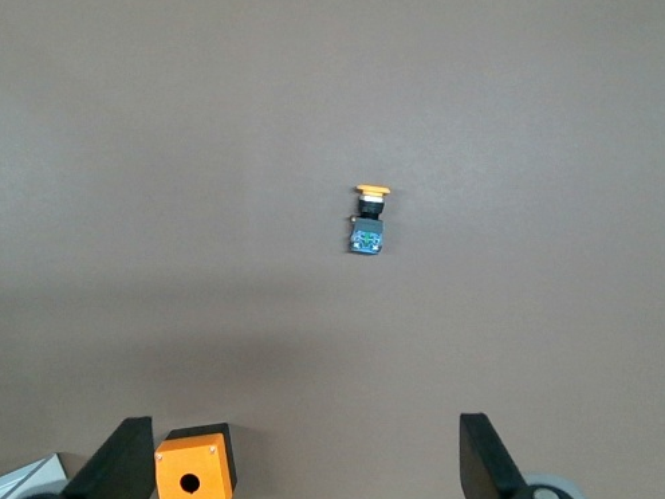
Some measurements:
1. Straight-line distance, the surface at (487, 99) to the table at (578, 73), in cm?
About 11 centimetres, straight-line.
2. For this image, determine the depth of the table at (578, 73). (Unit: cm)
The table at (578, 73) sits about 60 centimetres away.
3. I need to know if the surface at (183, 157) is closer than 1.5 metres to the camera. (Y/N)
Y.
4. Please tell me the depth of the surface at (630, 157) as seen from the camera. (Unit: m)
About 0.61 metres from the camera.
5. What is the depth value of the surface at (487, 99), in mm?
The camera is 606 millimetres from the surface at (487, 99).
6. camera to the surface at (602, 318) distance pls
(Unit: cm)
I'd say 63 centimetres.
